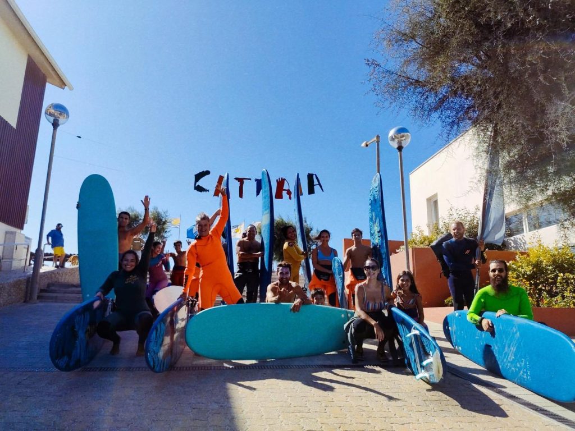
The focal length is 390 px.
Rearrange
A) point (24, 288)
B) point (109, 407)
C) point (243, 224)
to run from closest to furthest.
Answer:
point (109, 407) < point (24, 288) < point (243, 224)

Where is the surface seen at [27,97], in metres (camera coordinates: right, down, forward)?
(-8.47, -3.85, 12.74)

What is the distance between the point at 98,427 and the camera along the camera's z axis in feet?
8.01

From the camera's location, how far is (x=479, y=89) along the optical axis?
17.6ft

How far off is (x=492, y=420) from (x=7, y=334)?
5.62 m

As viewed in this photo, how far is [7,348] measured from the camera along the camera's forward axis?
4371 millimetres

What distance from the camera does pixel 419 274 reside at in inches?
351

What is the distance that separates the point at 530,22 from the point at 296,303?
4.30m

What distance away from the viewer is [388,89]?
6125mm

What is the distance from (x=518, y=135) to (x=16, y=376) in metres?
6.14

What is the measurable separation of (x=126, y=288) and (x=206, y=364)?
3.90 ft

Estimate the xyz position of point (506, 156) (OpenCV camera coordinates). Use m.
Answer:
(3.12, -0.84, 5.57)

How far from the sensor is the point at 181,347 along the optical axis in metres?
4.57

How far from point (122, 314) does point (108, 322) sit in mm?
175

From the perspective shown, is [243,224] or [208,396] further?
[243,224]

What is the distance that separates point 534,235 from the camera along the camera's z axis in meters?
9.11

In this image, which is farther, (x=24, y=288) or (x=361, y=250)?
(x=24, y=288)

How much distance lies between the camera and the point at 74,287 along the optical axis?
32.1 feet

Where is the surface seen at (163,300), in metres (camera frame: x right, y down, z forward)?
(-1.65, 1.13, 5.20)

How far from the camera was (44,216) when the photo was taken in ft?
26.3

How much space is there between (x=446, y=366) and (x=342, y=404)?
883 mm

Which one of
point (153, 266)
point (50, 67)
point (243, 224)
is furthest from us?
point (50, 67)
